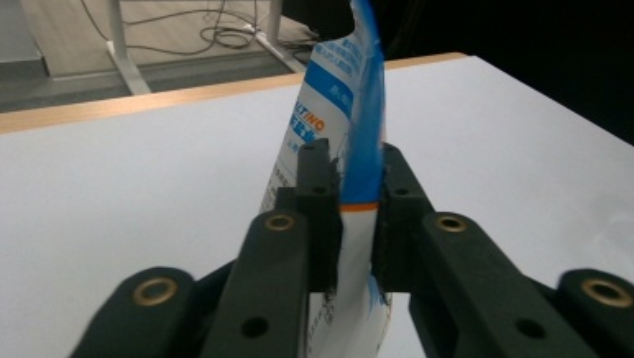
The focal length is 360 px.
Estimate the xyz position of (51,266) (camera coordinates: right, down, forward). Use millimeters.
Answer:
(-143, 47, 193)

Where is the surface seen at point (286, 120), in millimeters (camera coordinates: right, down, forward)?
(-29, -56, 341)

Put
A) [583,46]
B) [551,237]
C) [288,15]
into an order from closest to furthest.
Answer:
[551,237]
[583,46]
[288,15]

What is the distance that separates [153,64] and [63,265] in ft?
5.45

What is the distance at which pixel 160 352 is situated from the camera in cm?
4.7

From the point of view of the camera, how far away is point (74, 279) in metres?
0.19

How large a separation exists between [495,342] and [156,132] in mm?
294

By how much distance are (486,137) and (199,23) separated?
6.736 ft

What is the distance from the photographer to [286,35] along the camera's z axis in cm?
216.8

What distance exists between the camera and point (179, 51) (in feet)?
5.80

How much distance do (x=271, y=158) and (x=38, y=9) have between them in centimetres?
212.1

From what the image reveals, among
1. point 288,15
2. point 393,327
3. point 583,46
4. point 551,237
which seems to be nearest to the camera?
point 393,327

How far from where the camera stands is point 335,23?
193.4cm

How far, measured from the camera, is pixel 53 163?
0.24m

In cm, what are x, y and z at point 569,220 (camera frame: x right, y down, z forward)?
(23.1, 3.8, 32.1)

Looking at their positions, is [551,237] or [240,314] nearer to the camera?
[240,314]

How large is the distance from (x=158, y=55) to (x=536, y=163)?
68.98 inches

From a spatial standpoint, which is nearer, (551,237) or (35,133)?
(35,133)

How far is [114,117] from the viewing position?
0.961 feet

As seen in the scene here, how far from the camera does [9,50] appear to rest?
4.093 feet

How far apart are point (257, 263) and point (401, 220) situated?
0.118 ft

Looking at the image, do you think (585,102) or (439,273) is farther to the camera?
(585,102)

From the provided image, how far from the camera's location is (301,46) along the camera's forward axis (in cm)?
209.6
